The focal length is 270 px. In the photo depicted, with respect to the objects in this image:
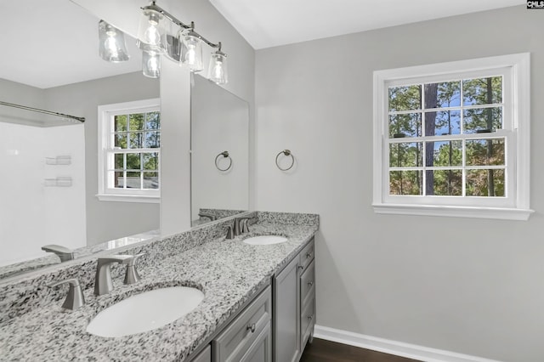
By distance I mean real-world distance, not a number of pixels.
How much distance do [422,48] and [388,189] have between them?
1089 mm

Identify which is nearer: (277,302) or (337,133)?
(277,302)

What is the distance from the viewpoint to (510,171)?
6.18ft

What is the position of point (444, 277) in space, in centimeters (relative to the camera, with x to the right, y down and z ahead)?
(127, 71, 201)

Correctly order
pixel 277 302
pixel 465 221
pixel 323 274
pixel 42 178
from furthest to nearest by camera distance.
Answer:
pixel 323 274
pixel 465 221
pixel 277 302
pixel 42 178

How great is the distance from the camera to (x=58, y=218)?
103cm

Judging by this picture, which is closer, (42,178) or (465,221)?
(42,178)

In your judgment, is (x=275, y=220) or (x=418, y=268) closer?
(x=418, y=268)

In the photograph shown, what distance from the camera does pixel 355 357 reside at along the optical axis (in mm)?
2064

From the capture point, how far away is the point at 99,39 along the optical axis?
116cm

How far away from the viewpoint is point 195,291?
45.0 inches

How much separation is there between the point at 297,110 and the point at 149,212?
149 cm

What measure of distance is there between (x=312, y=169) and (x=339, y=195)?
32cm

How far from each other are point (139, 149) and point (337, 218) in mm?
1570

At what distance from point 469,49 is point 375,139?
0.86 m

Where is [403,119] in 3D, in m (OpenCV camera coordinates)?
(1.05, -0.49, 2.17)

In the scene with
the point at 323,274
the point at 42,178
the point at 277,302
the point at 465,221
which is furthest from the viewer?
the point at 323,274

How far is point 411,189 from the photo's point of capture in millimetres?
2166

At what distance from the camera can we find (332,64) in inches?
88.7

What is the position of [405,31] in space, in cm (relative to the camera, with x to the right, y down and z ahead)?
(102, -114, 207)

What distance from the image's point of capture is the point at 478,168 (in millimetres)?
1965

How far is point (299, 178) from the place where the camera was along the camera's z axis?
2369mm

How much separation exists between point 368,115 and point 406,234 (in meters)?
0.97
